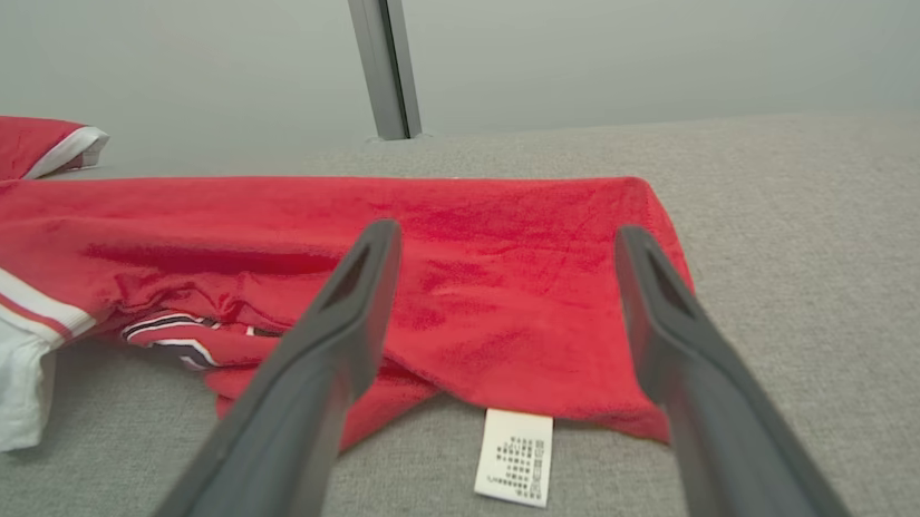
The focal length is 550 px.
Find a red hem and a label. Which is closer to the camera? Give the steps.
Red hem: pixel (516, 261), depth ≈ 25.8 cm
Label: pixel (516, 456), depth ≈ 19.5 cm
Comparison: 19.5 < 25.8
Closer to the camera: label
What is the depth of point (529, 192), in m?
0.272
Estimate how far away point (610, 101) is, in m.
0.745
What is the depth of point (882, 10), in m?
0.672
